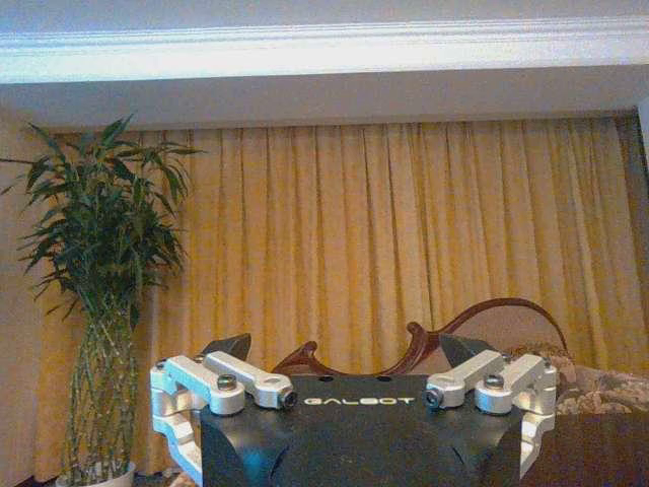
How far apart, point to point, are pixel (268, 170) and pixel (273, 136) (metres)? 0.26
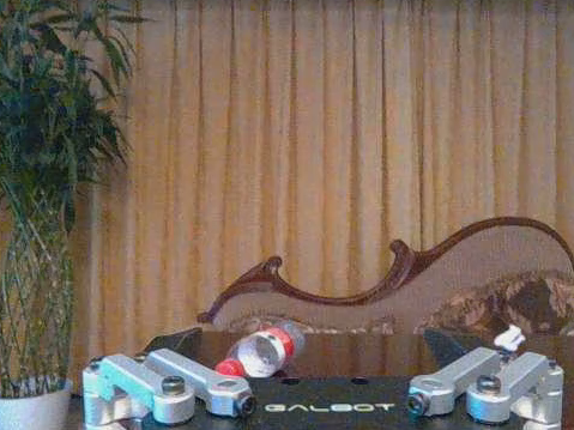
How far apart, point to point, are pixel (288, 343) and pixel (14, 322) (metres)? 1.88
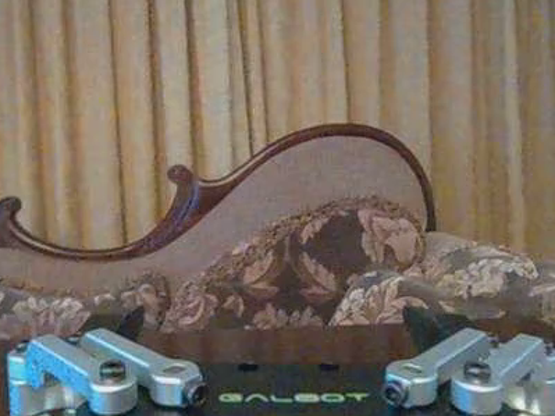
How far apart, point to point, are pixel (274, 93) and pixel (209, 319) (metres)? 1.14
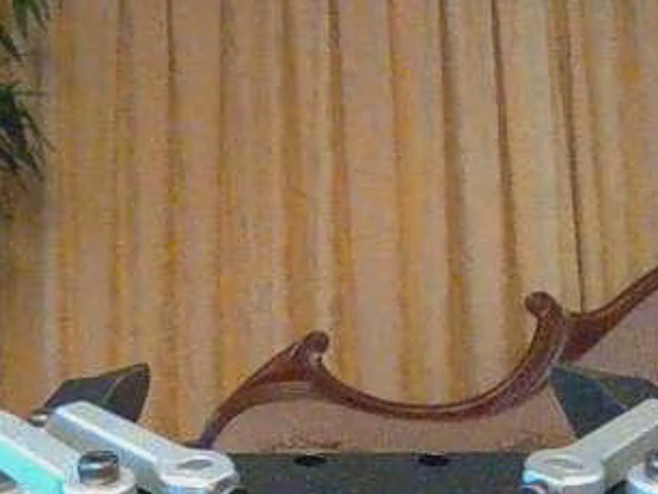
How far apart, point to point, are pixel (445, 344) and pixel (96, 29) (metres)? 1.48
